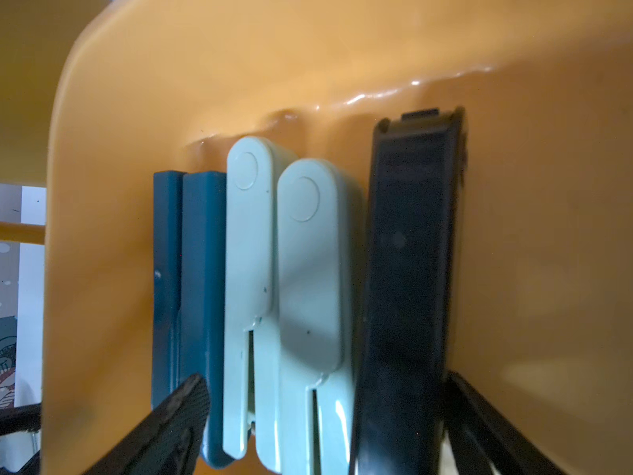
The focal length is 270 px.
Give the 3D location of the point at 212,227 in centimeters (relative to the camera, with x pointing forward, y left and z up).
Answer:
(13.2, 5.1, 0.5)

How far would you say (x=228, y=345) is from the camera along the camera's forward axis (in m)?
0.130

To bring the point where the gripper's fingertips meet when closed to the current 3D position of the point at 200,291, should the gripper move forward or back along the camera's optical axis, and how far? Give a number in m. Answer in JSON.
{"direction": "forward", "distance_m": 0.038}

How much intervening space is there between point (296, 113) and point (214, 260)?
8.0 cm

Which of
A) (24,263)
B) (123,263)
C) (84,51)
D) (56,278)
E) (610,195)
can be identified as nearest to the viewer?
(610,195)

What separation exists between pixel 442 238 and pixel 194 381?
89 mm

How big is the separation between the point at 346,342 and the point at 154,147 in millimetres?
152

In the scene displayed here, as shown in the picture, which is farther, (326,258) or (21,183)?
(21,183)

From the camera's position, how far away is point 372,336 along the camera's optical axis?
0.085 m

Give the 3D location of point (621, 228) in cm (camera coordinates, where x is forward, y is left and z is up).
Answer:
(7.7, -9.2, 0.3)

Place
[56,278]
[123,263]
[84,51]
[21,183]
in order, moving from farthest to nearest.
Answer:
[21,183], [123,263], [56,278], [84,51]

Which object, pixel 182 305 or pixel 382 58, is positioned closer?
pixel 382 58

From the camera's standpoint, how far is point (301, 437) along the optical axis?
107 mm

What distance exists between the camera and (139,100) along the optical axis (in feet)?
0.455

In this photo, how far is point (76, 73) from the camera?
12.2cm

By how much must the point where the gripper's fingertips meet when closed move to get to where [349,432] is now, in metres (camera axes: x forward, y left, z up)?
(0.001, -0.009, -0.016)

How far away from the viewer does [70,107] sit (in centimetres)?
13.0

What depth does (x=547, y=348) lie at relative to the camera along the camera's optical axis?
8.7 cm

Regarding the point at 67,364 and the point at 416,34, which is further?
the point at 67,364

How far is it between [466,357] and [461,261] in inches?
1.33

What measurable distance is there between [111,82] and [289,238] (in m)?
0.111

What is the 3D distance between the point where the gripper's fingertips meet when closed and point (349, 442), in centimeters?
2.1

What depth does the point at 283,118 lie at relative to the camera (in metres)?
0.140

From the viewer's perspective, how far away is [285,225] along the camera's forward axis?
4.39 inches

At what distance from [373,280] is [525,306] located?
0.180 feet

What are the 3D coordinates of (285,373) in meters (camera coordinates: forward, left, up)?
(0.112, 0.013, -0.053)

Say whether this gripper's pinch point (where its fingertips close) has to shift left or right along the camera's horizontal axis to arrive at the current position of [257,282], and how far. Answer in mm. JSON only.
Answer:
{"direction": "left", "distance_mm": 30}
